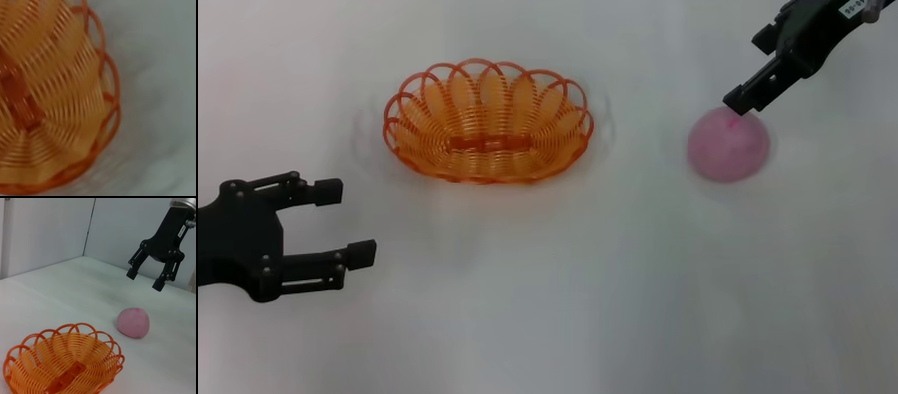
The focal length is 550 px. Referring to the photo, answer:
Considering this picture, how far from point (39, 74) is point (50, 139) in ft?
0.150

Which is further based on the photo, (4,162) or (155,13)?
(155,13)

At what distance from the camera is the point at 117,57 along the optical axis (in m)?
0.355

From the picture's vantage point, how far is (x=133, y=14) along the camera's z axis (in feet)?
1.215

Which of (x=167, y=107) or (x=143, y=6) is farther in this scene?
(x=143, y=6)

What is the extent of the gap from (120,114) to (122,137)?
14 millimetres

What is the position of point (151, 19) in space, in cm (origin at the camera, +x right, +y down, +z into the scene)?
(3.5, -5.1, 36.7)

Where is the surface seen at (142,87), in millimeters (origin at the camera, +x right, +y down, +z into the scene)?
(28, -7, 344)

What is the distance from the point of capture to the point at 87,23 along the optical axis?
34.2cm

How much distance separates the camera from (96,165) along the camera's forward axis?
0.322 m

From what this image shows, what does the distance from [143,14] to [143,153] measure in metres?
0.100

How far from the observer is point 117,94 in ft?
0.949

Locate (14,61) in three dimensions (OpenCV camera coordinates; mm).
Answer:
(-53, -23, 349)

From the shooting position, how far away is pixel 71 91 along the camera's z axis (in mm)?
329

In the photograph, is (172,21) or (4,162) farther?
(172,21)

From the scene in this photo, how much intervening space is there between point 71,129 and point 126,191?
48 mm

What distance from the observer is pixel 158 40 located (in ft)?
1.177

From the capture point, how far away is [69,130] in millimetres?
318

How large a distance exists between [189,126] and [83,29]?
8.6 centimetres

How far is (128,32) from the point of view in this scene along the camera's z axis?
0.364 m

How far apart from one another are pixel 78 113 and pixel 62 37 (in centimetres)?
5.1
